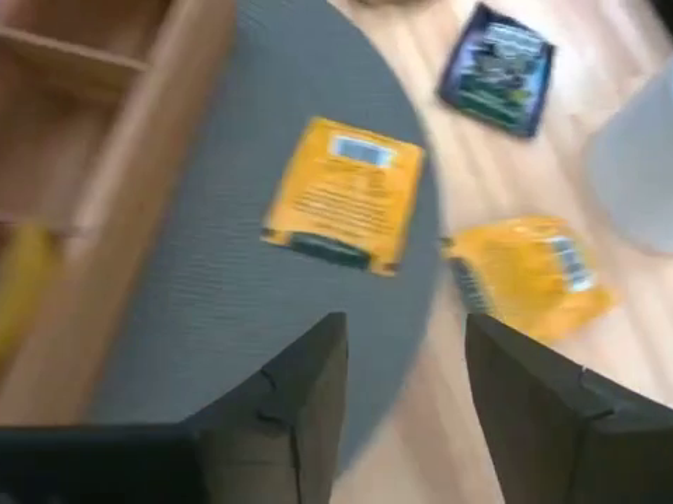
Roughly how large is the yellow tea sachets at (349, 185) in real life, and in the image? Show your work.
True span: about 7.2 cm
Edge pixels: (327, 259), (366, 130)
Span in the image = sqrt((366 - 327)^2 + (259 - 130)^2) = 135 px
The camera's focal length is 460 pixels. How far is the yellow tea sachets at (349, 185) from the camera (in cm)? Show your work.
Depth = focal length * true span / span in the image = 460 * 7.2 / 135 = 24.5 cm
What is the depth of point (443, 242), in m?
0.23
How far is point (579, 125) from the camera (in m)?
0.28
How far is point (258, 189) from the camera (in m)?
0.23
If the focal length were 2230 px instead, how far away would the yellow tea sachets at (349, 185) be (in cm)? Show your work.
Depth = focal length * true span / span in the image = 2230 * 7.2 / 135 = 118.9 cm
